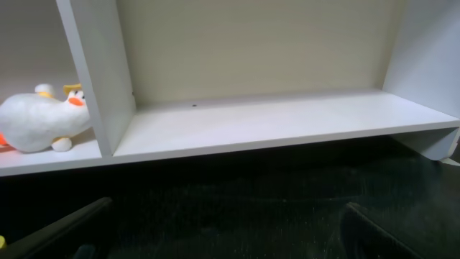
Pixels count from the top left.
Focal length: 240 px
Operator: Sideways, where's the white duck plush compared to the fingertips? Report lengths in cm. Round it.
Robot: 23 cm left.
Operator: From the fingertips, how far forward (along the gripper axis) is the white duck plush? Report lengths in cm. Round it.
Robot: 18 cm.
